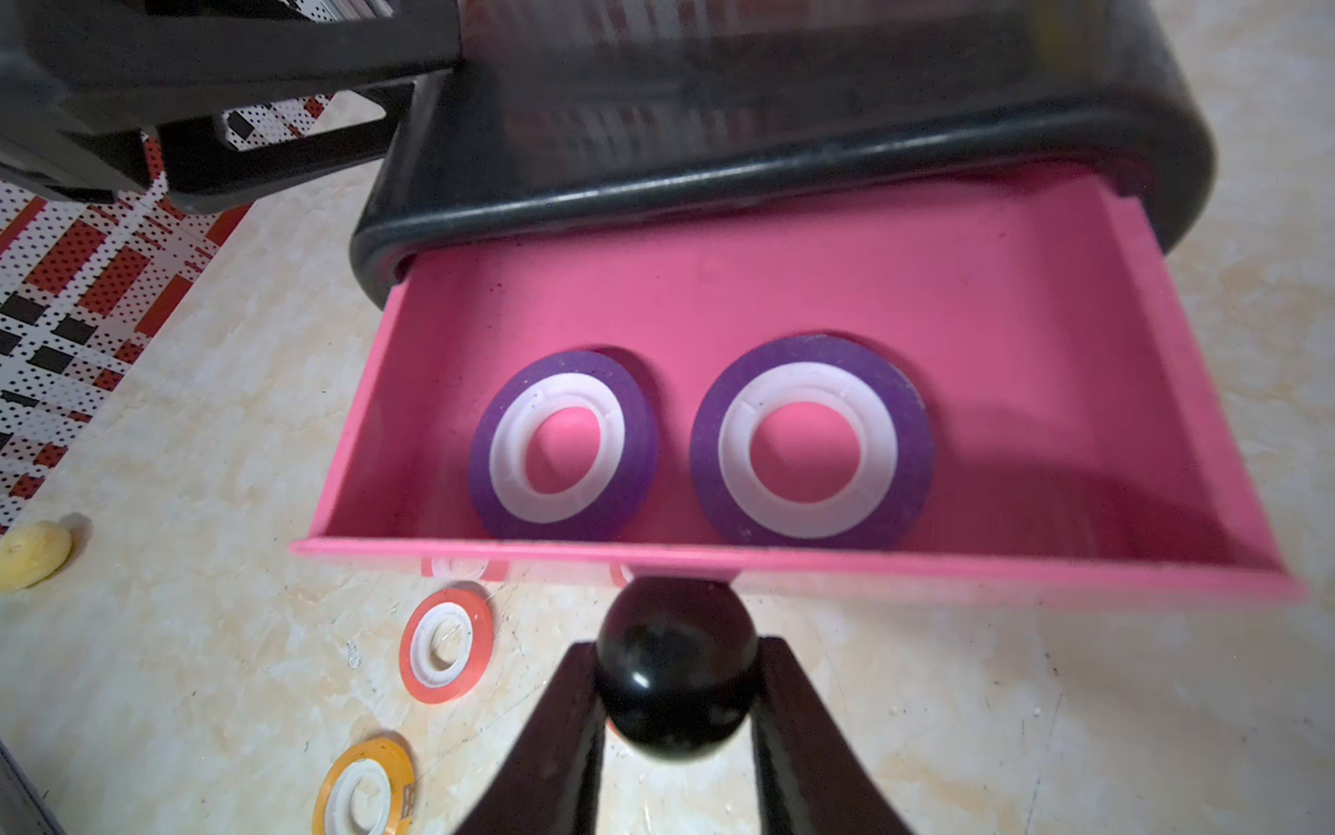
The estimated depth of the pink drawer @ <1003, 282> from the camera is 11.2 centimetres.
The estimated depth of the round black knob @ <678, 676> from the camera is 7.7 centimetres.
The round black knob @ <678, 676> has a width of 2.7 centimetres.
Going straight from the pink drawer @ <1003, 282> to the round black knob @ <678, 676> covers 11.0 centimetres.
